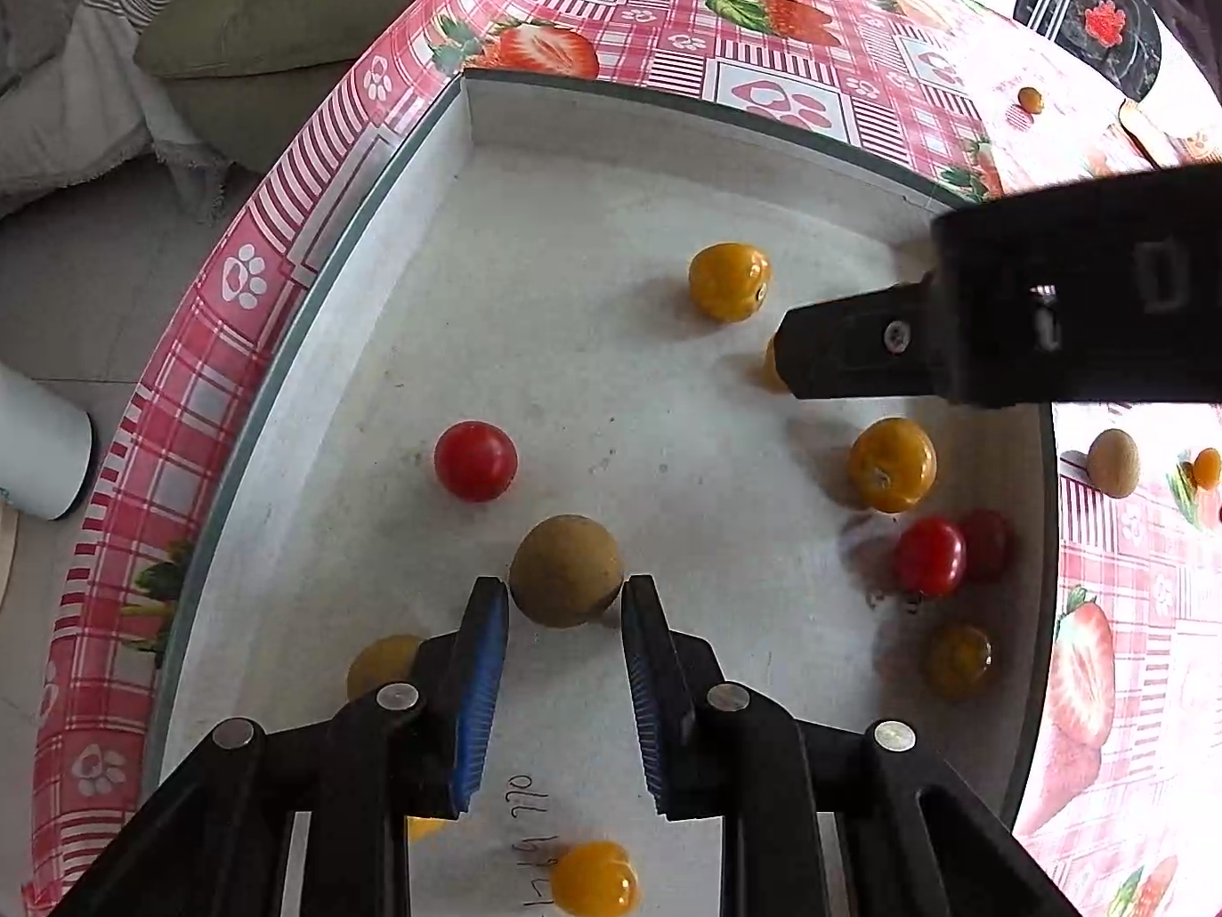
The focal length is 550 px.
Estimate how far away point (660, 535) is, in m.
0.137
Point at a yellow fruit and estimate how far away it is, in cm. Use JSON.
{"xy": [594, 881], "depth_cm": 9.5}
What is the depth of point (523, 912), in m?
0.104
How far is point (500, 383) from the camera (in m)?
0.153
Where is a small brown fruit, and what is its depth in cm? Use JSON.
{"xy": [567, 570], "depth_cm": 11.4}
